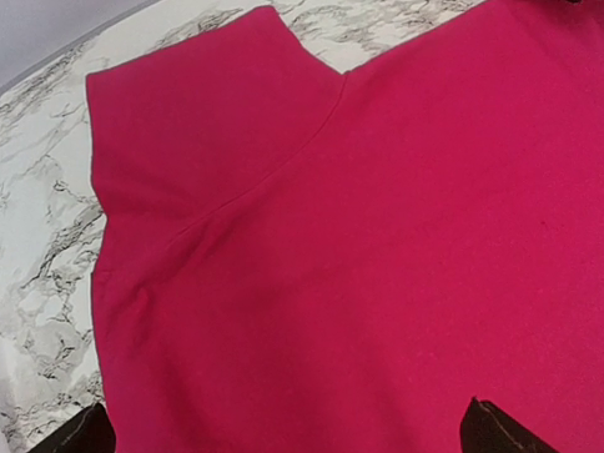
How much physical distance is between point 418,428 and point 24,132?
1.210 ft

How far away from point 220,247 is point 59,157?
162mm

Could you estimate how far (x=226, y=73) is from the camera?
0.287 metres

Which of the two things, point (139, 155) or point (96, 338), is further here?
point (139, 155)

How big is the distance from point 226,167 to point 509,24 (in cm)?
24.3

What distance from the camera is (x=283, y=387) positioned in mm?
210

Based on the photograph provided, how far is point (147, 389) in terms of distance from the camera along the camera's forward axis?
21.3 cm

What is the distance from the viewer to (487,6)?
11.20 inches

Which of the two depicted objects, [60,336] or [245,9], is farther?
[245,9]

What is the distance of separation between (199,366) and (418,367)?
118mm

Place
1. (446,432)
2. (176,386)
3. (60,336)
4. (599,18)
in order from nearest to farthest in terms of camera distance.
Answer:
(446,432) < (176,386) < (60,336) < (599,18)

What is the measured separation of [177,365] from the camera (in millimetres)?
219

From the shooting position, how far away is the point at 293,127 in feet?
0.862

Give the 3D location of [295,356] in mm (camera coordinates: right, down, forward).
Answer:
(-3, 68, 216)

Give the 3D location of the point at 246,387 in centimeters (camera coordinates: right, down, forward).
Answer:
(-2.9, 8.6, 21.2)

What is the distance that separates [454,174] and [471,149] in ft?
0.071

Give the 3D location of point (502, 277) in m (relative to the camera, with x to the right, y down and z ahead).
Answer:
(0.111, 0.029, 0.215)

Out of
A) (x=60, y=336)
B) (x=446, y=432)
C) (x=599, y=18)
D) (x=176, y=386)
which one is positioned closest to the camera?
(x=446, y=432)

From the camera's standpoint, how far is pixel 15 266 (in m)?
0.261

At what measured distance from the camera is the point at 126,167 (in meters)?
0.270

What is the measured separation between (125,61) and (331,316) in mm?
263

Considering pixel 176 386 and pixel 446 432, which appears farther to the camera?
pixel 176 386

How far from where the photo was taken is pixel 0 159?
0.298 metres
